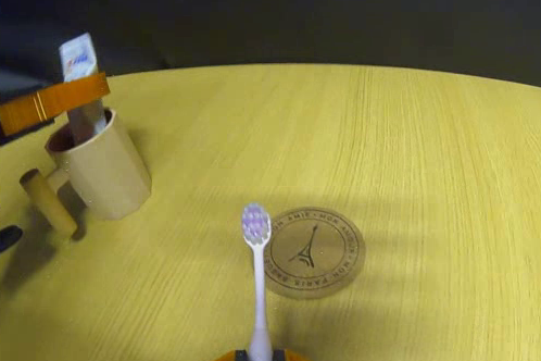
the round brown coaster @ (315,251) width, estimated	77 millimeters
depth of the cup @ (114,173)	310 millimeters
the toothpaste tube @ (78,58) depth value	272 millimeters
camera-to-yellow wooden table @ (473,293) distance	209 millimeters
